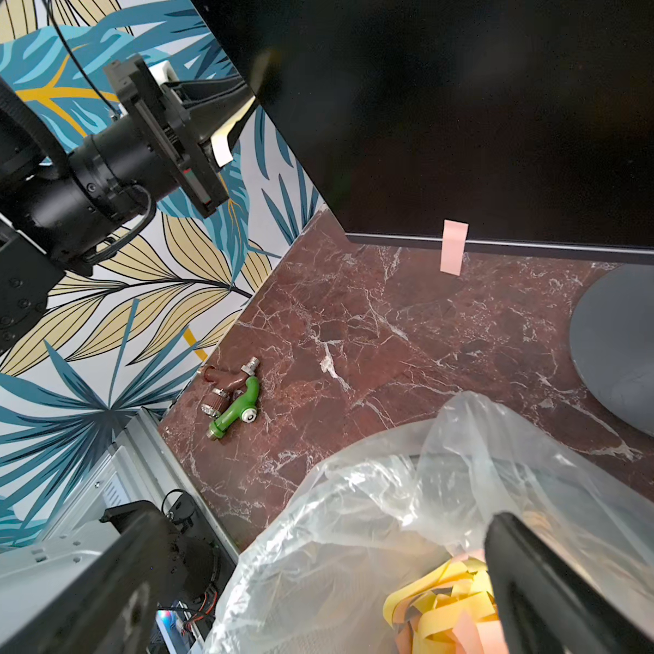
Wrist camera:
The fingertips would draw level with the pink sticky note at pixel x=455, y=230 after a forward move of 25.4 cm.
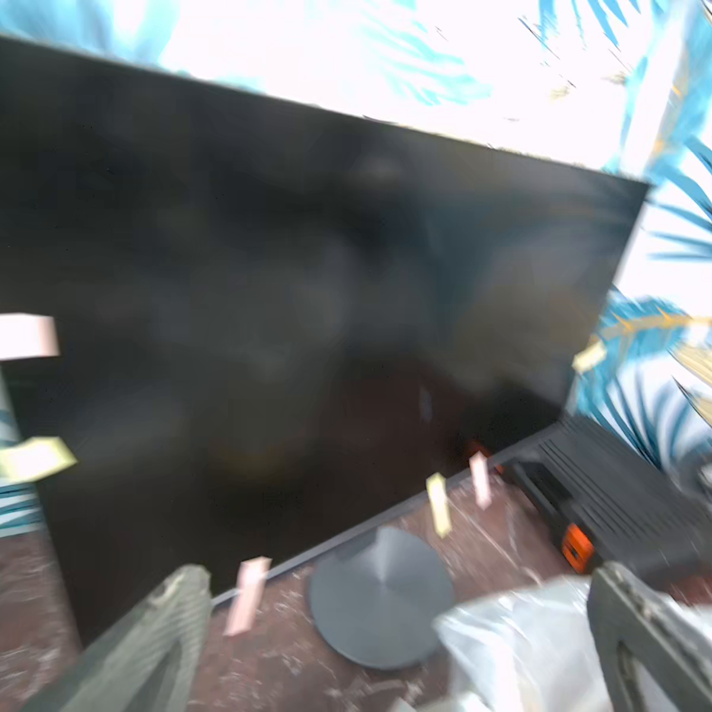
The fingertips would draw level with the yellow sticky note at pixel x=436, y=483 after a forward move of 29.2 cm.
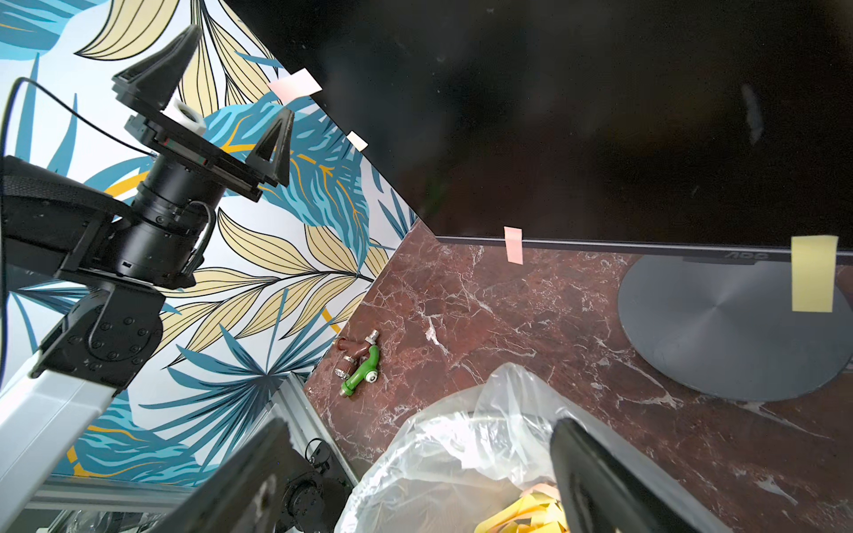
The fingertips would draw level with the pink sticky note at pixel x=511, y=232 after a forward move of 26.0 cm.
